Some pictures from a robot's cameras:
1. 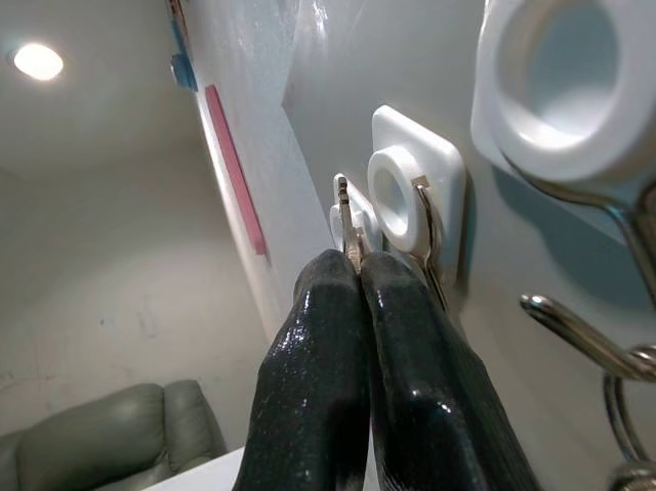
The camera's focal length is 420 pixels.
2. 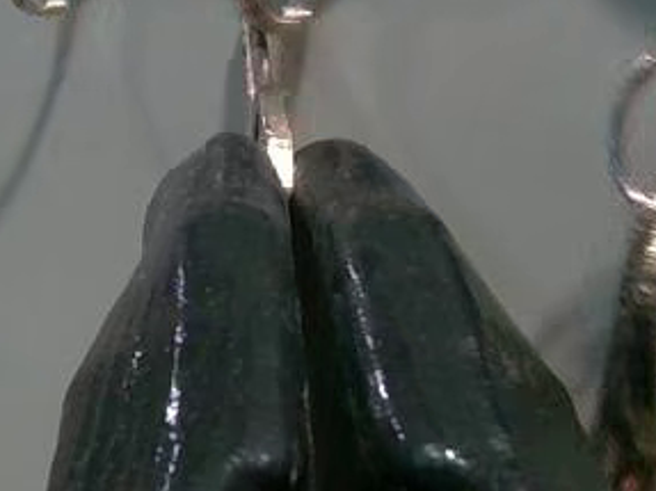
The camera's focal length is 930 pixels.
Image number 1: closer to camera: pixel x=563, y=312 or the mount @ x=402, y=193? Pixel x=563, y=312 is the nearer one.
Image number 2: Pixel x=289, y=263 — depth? Looks like 76 millimetres.
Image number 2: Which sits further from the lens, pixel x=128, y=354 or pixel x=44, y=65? Pixel x=44, y=65.
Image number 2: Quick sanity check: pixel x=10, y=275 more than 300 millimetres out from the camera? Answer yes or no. No
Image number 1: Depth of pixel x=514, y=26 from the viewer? Its depth is about 60 millimetres.
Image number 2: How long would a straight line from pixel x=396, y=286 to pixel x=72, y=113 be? Close to 122 millimetres.
